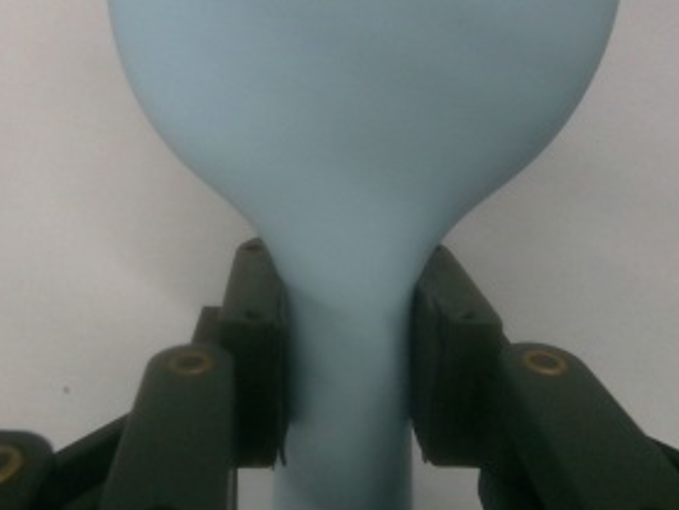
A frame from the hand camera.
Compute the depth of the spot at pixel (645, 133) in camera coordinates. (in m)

Around 0.167 m

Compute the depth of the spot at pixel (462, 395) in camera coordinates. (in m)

Around 0.069 m

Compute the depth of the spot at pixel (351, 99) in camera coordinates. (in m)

Around 0.063 m

